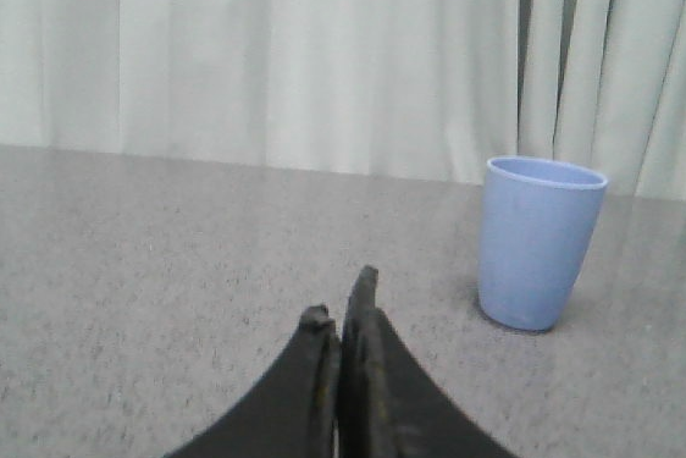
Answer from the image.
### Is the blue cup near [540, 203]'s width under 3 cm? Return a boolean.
false

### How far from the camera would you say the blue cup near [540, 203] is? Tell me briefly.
Maybe 37.4 cm.

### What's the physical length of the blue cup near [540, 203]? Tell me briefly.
Looks like 12.4 cm.

